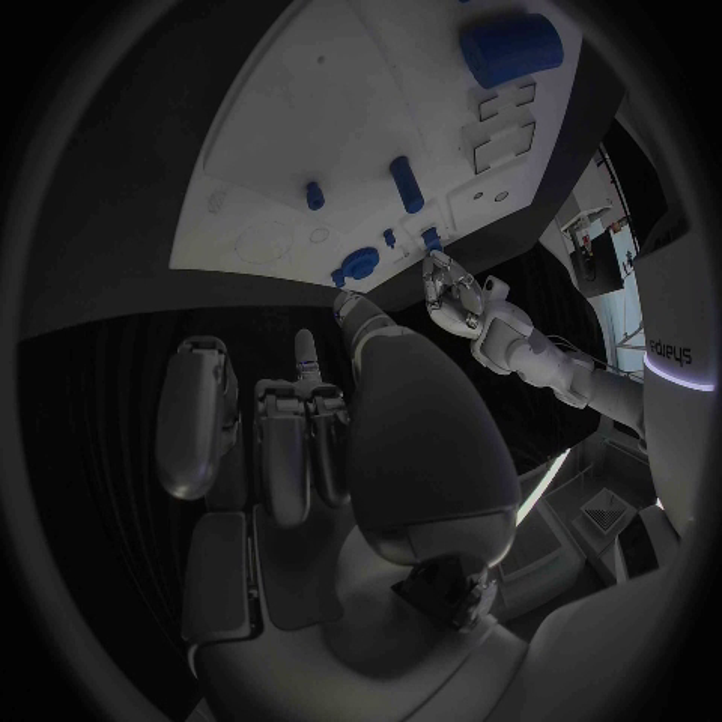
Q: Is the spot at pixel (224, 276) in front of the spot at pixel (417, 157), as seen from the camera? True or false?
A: false
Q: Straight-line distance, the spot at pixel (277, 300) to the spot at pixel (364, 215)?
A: 0.216 metres
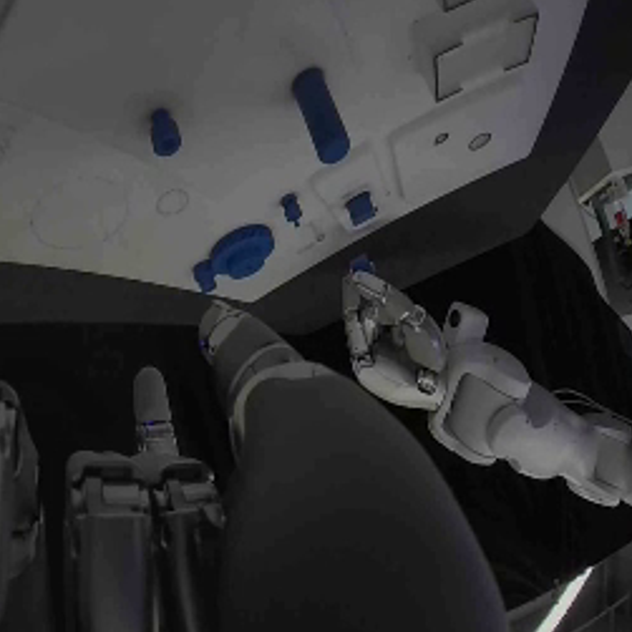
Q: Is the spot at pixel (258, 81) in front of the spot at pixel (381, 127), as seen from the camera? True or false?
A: true
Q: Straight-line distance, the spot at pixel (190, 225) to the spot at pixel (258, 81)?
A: 0.129 metres
